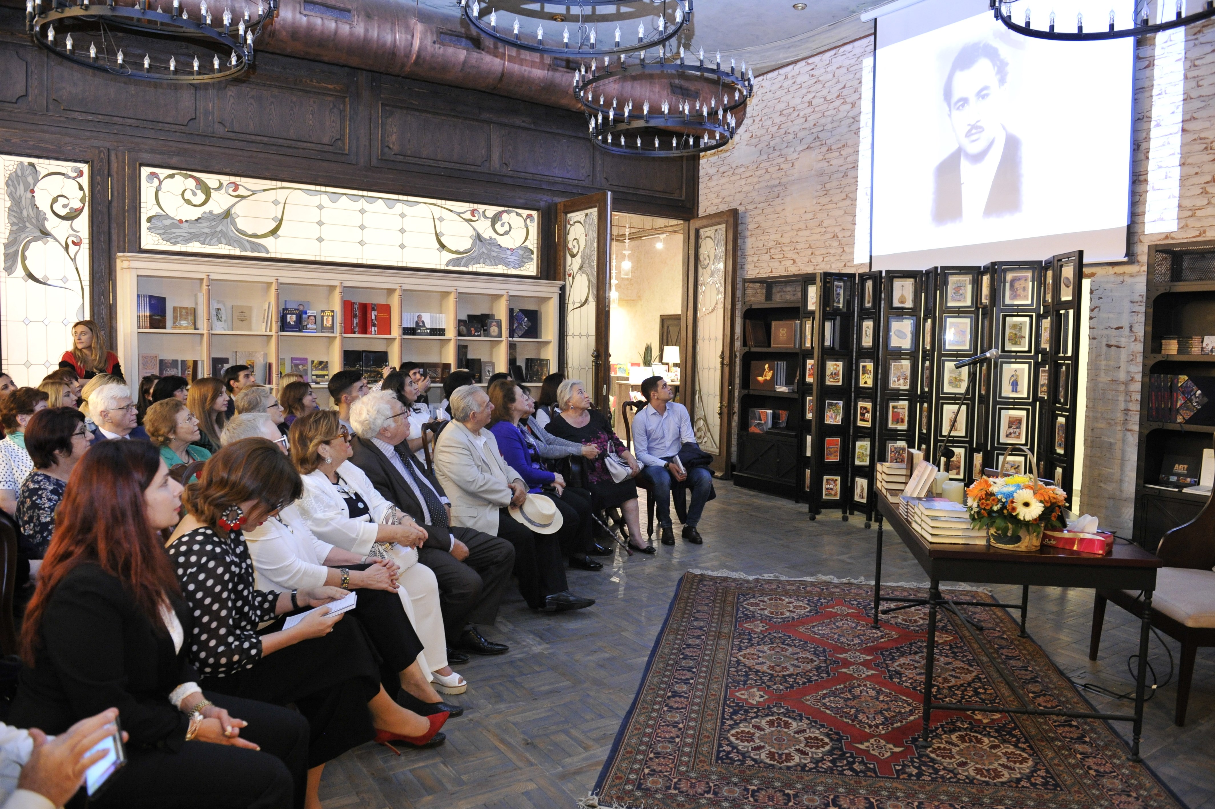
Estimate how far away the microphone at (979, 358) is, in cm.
521.1
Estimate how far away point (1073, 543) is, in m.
3.412
